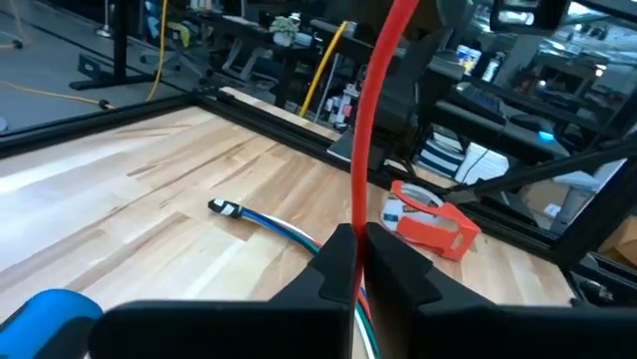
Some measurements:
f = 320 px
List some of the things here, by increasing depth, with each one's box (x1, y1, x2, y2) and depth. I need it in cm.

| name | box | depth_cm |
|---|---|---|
| blue cylindrical object | [0, 289, 104, 359] | 12.8 |
| red tape dispenser | [381, 180, 481, 260] | 44.3 |
| black keyboard | [449, 85, 508, 126] | 91.5 |
| office chair | [139, 1, 213, 85] | 301.9 |

